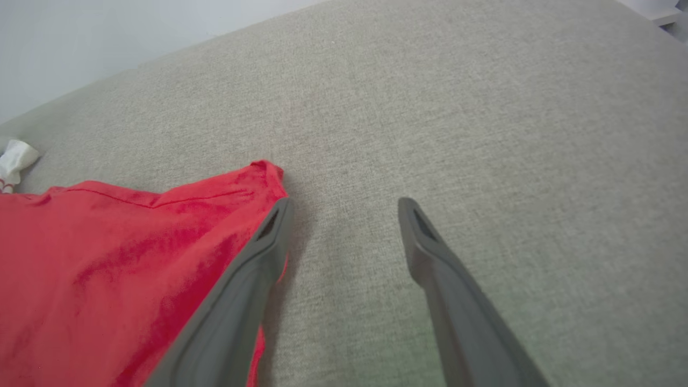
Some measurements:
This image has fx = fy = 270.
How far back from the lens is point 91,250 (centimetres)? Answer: Approximately 15.3 centimetres
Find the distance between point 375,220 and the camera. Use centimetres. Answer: Approximately 14.1 centimetres
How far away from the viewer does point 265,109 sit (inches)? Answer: Approximately 8.0 inches
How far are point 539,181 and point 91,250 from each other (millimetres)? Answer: Approximately 260 millimetres
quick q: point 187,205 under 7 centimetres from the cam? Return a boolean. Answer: False
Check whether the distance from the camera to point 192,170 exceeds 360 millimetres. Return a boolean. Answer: False
